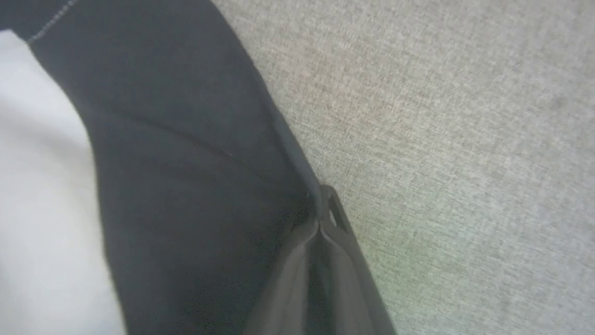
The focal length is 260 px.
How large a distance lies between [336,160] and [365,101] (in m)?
0.025

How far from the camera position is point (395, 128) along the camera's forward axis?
0.098m

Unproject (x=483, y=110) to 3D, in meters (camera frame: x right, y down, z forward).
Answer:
(0.074, -0.023, 0.098)

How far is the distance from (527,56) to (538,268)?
9.0cm

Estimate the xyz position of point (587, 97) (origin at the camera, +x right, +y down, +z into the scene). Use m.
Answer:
(0.125, -0.030, 0.100)

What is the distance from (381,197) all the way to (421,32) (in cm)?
6.5

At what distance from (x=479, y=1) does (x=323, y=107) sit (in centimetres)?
7.5

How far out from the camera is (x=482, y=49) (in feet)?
0.316

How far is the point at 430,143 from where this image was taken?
0.323 feet

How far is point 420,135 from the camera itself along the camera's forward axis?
98mm

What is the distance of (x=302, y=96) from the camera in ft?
0.320

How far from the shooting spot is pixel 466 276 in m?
0.102

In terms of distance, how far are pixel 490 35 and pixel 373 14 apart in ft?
0.158

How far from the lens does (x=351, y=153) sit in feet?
0.326

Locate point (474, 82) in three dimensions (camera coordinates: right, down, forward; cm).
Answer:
(7.0, -3.4, 9.7)

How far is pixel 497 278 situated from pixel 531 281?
0.016 meters

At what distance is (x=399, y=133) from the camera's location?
98 millimetres

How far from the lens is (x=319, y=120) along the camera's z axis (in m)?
0.097
